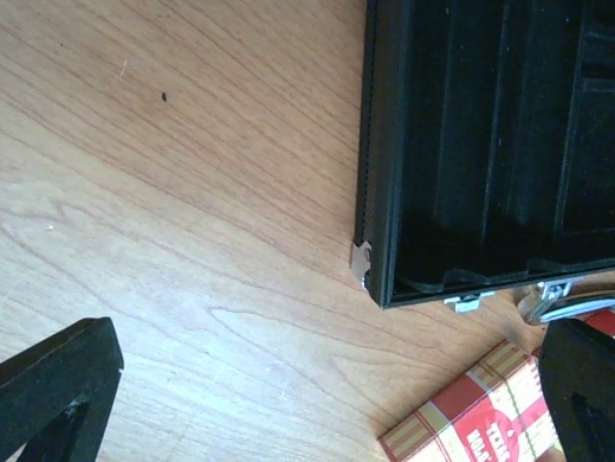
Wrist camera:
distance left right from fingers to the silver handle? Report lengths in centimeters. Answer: 11 to the right
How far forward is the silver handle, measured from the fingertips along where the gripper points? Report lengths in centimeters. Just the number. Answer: 11
